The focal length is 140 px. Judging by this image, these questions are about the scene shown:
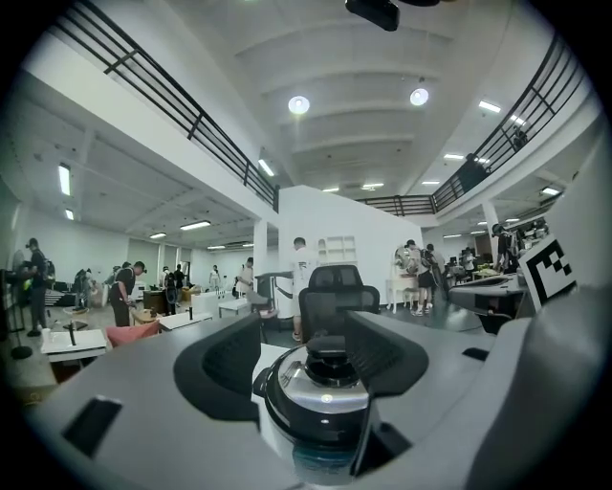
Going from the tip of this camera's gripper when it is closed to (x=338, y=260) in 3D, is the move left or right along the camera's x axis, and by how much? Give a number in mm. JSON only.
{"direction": "right", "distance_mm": 922}

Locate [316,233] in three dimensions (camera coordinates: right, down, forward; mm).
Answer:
(324, -255, 4254)

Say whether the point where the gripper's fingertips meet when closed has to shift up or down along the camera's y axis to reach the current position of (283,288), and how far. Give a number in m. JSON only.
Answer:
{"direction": "down", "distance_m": 0.895}

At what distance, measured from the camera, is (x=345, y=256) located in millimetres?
4015

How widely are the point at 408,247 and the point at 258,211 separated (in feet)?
14.12

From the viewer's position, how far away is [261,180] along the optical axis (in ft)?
13.65

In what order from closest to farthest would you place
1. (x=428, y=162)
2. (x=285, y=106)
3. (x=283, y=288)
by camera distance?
1. (x=283, y=288)
2. (x=285, y=106)
3. (x=428, y=162)

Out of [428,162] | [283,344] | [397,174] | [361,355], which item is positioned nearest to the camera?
[361,355]

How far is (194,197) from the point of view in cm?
249.4

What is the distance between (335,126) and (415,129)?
336.3 centimetres

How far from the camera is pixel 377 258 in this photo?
12.894 feet

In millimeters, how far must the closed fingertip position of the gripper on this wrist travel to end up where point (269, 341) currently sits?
2607

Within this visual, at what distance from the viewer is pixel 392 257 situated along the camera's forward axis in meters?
3.90

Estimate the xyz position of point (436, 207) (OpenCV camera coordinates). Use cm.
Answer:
(591.5, -155.2, 512.5)

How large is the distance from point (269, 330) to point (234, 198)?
271.2 centimetres

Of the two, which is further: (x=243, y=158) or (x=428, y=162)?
(x=428, y=162)

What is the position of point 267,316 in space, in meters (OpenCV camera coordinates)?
(-0.609, 1.206, 2.153)

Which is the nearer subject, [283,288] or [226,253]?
[283,288]

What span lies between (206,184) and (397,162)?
7.88 metres

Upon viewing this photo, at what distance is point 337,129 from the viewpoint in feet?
16.15

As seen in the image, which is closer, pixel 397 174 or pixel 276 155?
pixel 276 155

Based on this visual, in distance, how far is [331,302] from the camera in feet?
2.98

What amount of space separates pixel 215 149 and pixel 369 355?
11.903 feet

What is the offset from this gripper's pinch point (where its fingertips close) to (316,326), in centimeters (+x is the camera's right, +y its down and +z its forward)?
(6.5, 51.6, 77.5)

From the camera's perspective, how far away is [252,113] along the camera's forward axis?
11.539 feet

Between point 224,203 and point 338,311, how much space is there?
299.5 cm

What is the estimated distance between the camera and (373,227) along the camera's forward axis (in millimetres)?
4094
